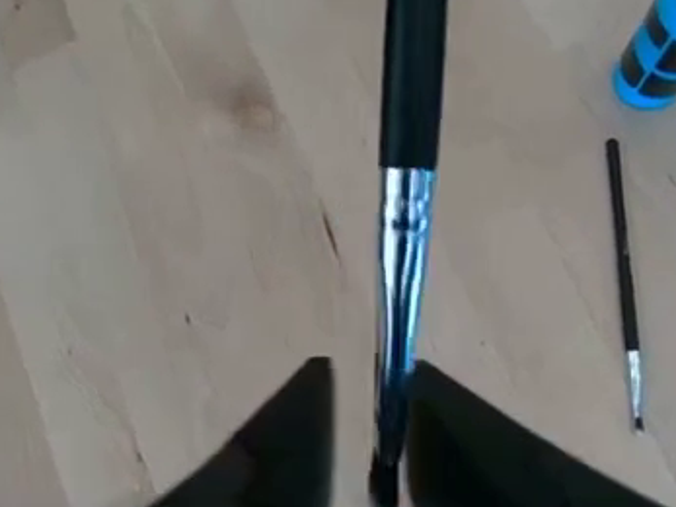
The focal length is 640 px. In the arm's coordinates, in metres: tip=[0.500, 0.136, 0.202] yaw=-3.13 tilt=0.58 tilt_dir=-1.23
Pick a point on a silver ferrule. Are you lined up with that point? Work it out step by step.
Silver ferrule: at (408, 184)
Where the gripper would land: (420, 394)
Gap right in the image ≈ 0.008 m
Gap up in the image ≈ 0.026 m
Image right, in the arm's axes = (cos(yaw), sin(yaw)) = (cos(-3.13), sin(-3.13)) = (-1.000, -0.012)
Image up, in the arm's axes = (-sin(yaw), cos(yaw)) = (0.012, -1.000)
Move = gap right × image right + gap up × image up = 0.008 × (-1.000, -0.012) + 0.026 × (0.012, -1.000) = (-0.008, -0.026) m
Goal = tip + move = (0.500, 0.136) + (-0.008, -0.026) = (0.492, 0.110) m
Length of the move = √((-0.008)² + (-0.026)²) = 0.027 m
Lined up (within 0.02 m)? 0.027 ≥ 0.02, so no
